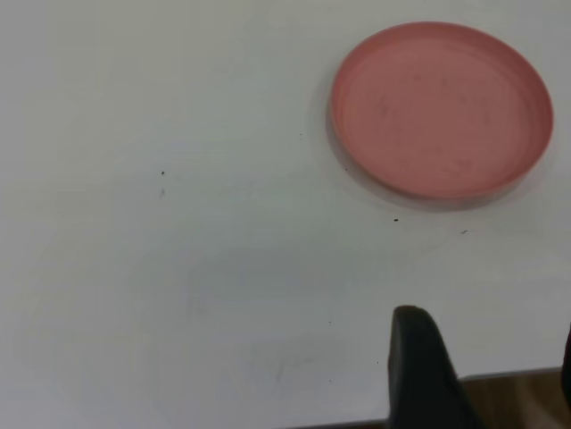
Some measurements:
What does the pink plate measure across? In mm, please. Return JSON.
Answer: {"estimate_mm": 199}
